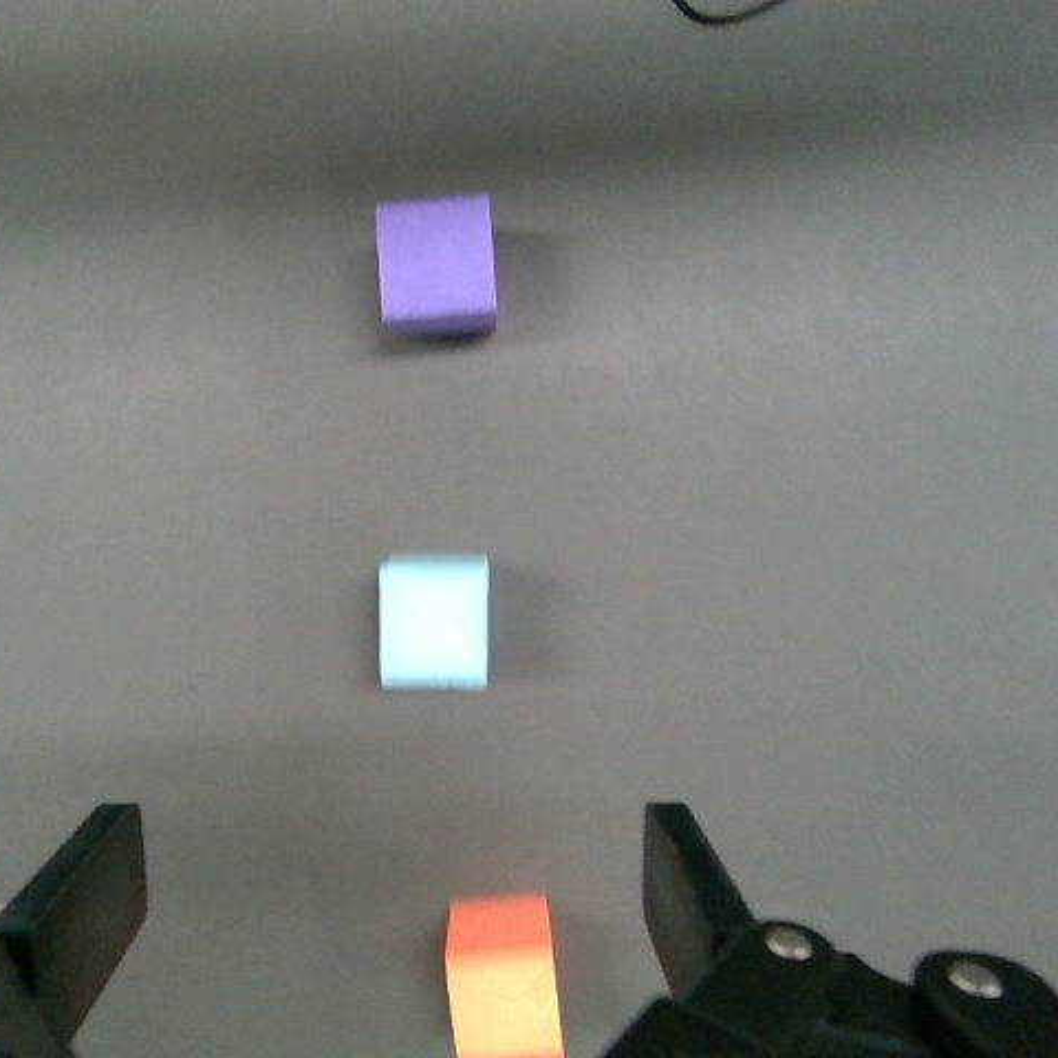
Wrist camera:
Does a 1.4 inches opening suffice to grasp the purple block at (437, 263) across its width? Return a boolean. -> false
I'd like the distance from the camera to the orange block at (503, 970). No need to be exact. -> 19 inches
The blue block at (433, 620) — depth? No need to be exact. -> 19 inches
